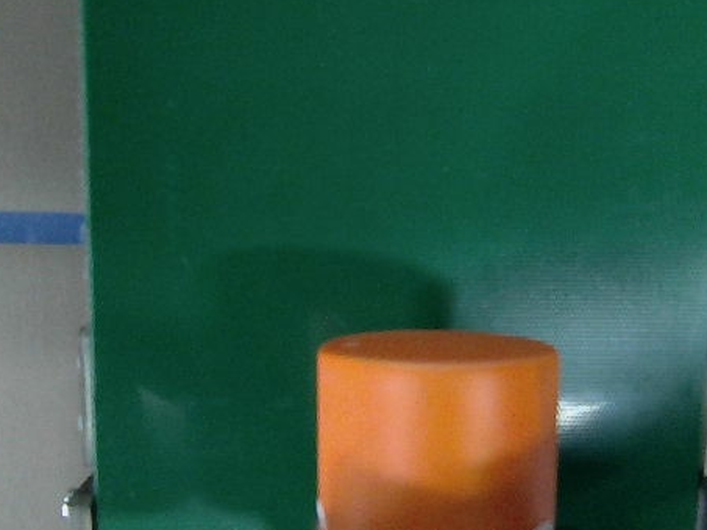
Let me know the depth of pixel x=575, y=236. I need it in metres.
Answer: 0.173 metres
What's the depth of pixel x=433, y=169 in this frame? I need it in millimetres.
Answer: 171 millimetres
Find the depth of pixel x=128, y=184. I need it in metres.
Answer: 0.167 metres
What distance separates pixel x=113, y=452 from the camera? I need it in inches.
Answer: 6.7 inches
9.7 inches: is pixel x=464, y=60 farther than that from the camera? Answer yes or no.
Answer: no
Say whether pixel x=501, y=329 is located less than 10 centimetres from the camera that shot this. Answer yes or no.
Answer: no
